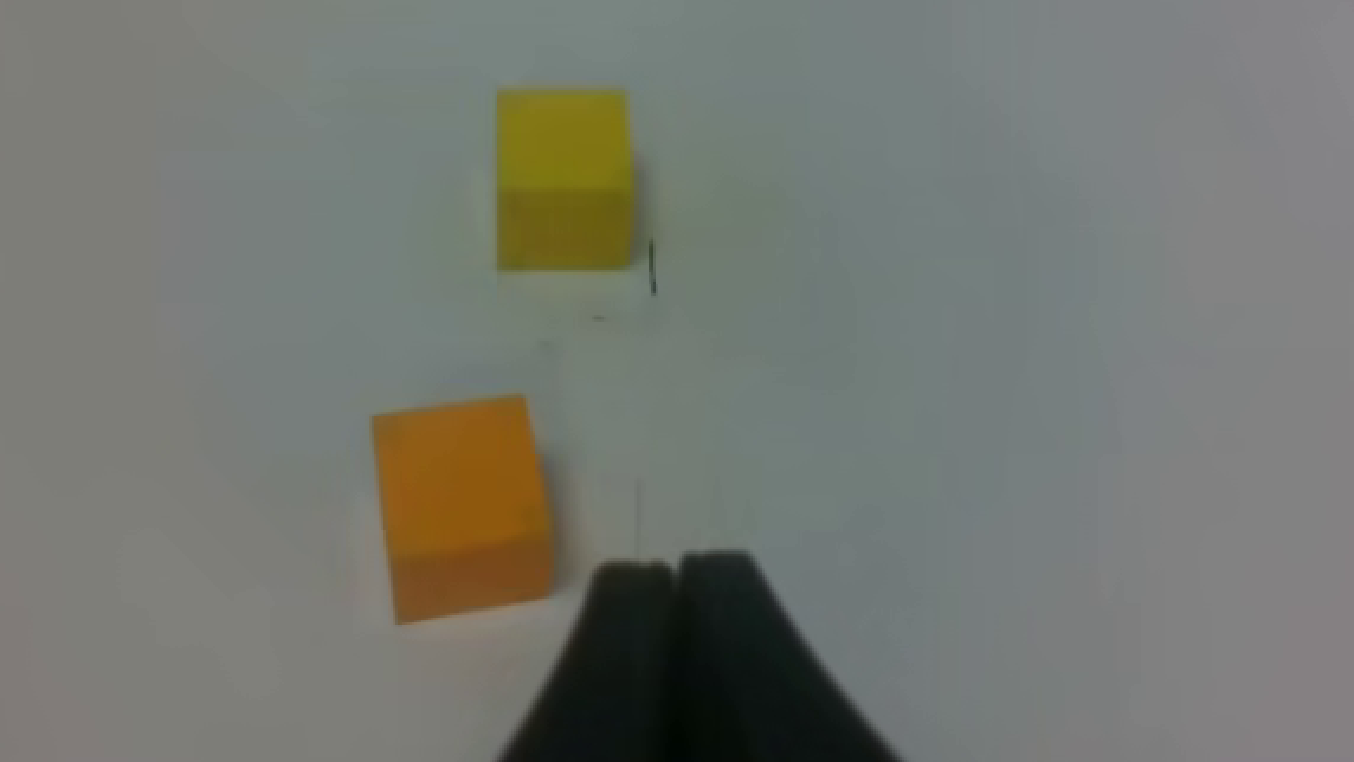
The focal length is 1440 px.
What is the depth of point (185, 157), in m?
0.464
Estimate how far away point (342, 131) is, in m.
0.477
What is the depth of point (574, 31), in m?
0.516
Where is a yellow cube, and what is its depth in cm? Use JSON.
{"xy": [562, 178], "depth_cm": 42.2}
